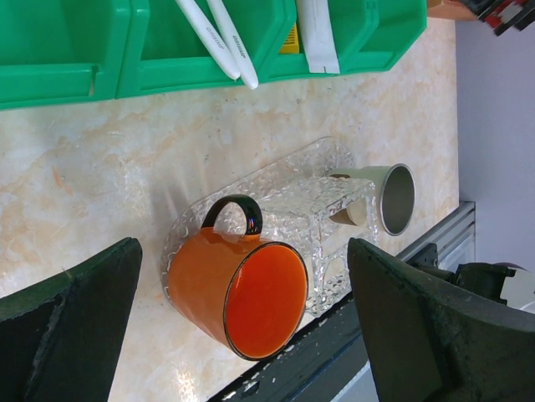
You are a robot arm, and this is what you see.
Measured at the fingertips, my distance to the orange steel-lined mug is 100 millimetres.
